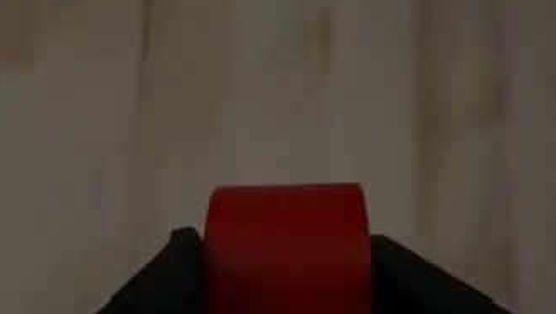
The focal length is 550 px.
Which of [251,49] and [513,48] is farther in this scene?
[513,48]

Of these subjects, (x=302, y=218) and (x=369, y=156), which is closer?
(x=302, y=218)

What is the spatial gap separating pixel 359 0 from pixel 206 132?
0.337 ft

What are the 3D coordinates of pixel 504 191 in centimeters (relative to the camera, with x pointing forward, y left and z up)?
(27.3, -11.0, -1.7)

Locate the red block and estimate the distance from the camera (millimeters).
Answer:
(285, 277), 92 millimeters

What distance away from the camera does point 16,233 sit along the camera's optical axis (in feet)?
0.74

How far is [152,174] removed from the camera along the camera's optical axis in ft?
0.80

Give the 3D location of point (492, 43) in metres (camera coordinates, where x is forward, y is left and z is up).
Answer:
(0.287, -0.109, 0.058)

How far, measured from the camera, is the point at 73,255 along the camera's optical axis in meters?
0.23

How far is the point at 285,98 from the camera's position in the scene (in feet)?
0.85

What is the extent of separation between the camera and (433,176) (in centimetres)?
26.8

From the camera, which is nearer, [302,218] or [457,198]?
[302,218]

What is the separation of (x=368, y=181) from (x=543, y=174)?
0.299ft

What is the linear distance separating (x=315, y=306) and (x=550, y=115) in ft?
0.78

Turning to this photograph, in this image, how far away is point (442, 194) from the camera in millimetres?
267

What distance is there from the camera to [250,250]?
3.69 inches

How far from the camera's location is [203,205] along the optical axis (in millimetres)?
244

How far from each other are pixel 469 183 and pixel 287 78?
10.2 centimetres
